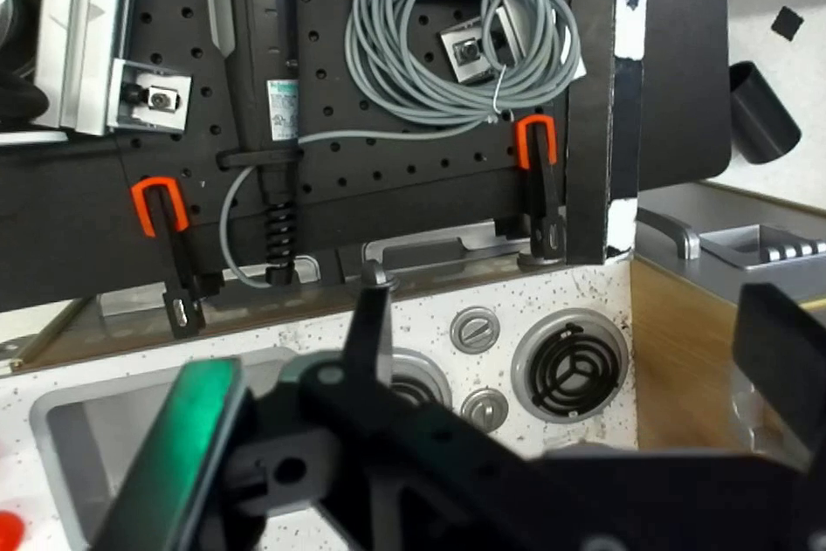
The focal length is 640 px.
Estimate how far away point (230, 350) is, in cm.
61.8
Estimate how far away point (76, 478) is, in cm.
62.4
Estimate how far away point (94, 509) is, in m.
0.651
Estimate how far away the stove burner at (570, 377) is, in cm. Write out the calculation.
Physical size ~ 9.5 cm
Endpoints: (549, 412), (595, 337)
Size in pixels = sqrt((595 - 549)**2 + (412 - 337)**2) = 88 px
Distance = focal length * physical size / size in pixels = 640 * 9.5 / 88 = 69.1 cm
